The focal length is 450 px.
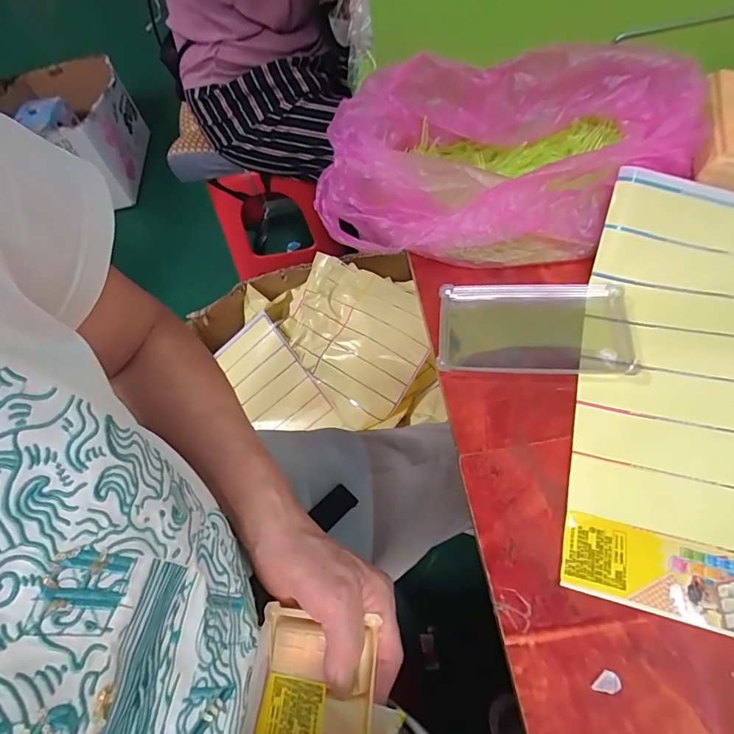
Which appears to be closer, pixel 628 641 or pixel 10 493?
pixel 10 493

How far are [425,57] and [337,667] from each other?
1.582 ft

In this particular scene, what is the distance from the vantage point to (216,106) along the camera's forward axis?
0.957 m

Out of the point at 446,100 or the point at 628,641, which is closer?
the point at 628,641

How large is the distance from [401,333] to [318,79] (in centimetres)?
62.4

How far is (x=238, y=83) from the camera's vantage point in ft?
3.043

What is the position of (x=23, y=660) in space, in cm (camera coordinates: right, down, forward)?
(-11.7, 10.0, 15.3)

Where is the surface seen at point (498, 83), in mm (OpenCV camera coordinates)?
(127, -273, 435)

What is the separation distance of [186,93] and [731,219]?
105.1 centimetres

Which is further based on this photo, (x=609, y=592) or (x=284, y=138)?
(x=284, y=138)

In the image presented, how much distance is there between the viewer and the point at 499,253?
403 mm

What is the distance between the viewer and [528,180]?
14.77 inches

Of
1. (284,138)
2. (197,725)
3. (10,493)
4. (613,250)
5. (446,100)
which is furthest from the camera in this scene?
(284,138)

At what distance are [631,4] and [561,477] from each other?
0.376 metres

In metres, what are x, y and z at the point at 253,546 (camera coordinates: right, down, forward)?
(-0.073, 0.115, 0.288)

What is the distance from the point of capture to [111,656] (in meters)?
0.174

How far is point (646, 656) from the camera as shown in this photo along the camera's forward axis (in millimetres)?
243

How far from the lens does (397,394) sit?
830 millimetres

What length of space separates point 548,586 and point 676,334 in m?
0.217

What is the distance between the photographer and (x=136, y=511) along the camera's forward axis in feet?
0.631

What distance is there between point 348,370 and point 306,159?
0.509 m

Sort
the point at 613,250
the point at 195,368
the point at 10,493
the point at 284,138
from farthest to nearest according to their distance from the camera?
the point at 284,138 > the point at 613,250 > the point at 195,368 > the point at 10,493

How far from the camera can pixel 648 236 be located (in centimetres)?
37.7
